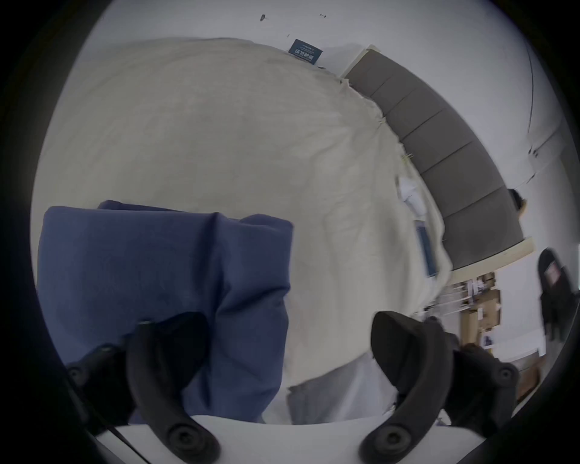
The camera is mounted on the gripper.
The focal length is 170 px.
1. Is the camera closer to the point at x=337, y=290 than to the point at x=414, y=177?
A: Yes
B: No
A: Yes
2. Is the camera closer to the point at x=203, y=281 than to the point at x=305, y=194?
A: No
B: Yes
B: Yes
3. Is the camera closer to the point at x=193, y=152 than to the point at x=218, y=271?
A: Yes
B: No
B: No
